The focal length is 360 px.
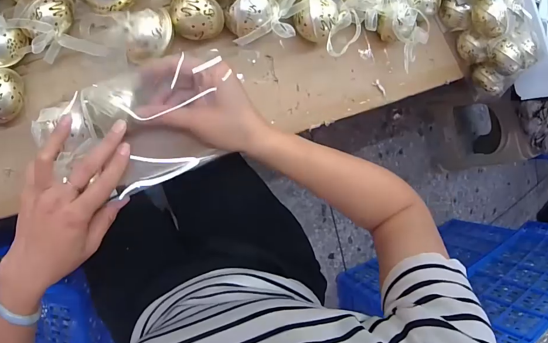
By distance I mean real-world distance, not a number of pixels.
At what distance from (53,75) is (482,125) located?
5.698 feet

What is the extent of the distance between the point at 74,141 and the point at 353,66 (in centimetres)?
33.1

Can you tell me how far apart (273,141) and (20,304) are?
29.2 cm

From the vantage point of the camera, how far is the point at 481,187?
5.062 ft

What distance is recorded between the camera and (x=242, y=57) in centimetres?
38.9

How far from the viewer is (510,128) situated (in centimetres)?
99.4

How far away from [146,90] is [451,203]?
148.5 centimetres

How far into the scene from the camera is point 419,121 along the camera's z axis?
1367 millimetres

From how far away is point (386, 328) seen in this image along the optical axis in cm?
25.7

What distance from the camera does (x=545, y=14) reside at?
1.554 ft

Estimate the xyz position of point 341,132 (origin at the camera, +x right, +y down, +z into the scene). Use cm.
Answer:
(24.9, -14.0, 130.8)

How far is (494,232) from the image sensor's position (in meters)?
1.216

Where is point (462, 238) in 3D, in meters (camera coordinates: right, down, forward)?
(0.773, 0.291, 1.310)

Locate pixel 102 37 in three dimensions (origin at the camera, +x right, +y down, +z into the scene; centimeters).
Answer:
(-17.6, -13.7, 32.2)

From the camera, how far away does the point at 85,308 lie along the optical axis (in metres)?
0.587

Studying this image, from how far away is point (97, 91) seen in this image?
29.8 centimetres

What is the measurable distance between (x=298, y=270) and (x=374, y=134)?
868 mm
